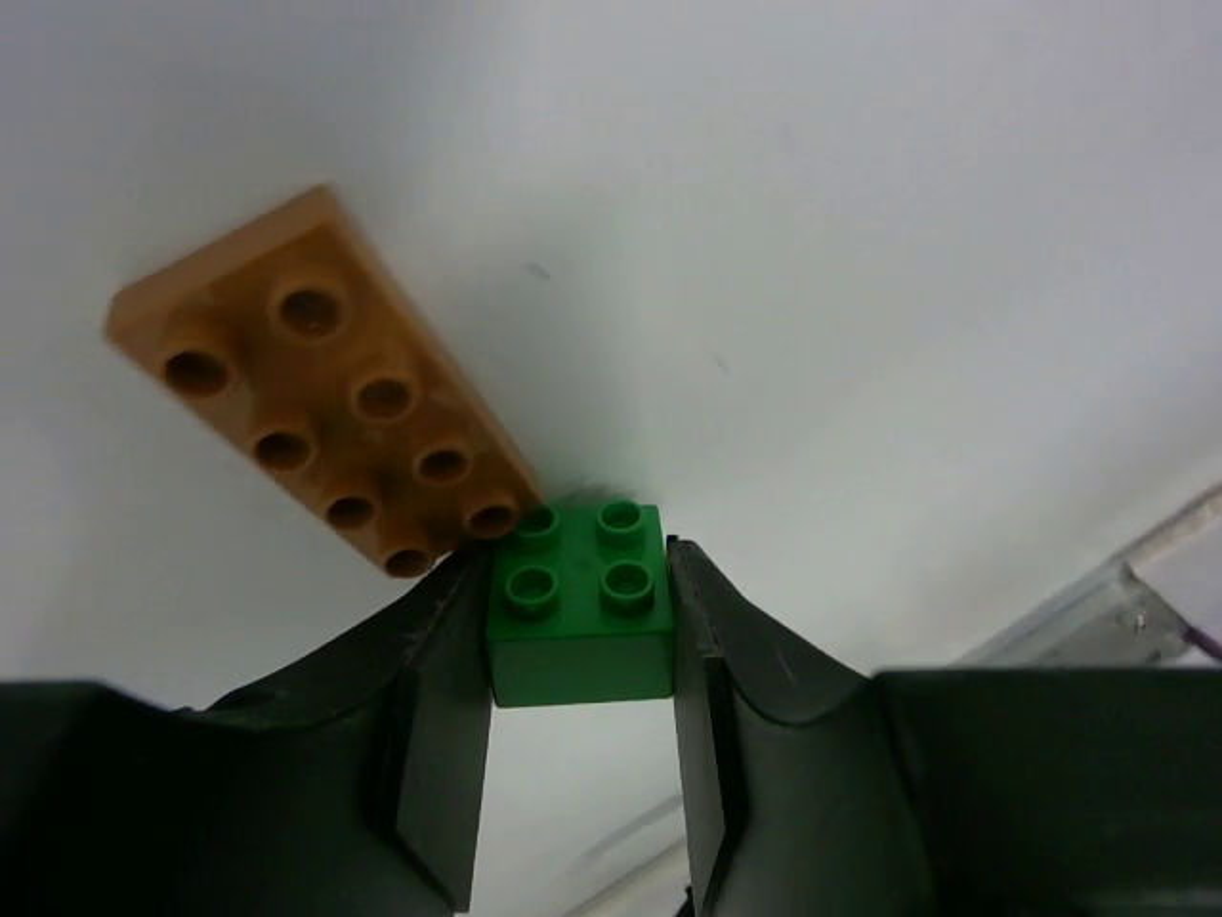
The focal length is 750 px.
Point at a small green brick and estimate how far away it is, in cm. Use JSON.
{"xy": [579, 616], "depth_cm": 12.2}
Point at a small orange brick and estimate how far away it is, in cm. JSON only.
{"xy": [281, 333], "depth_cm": 8.7}
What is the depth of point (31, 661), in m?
0.133
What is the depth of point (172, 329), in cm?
8.4
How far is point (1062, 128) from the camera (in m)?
0.116
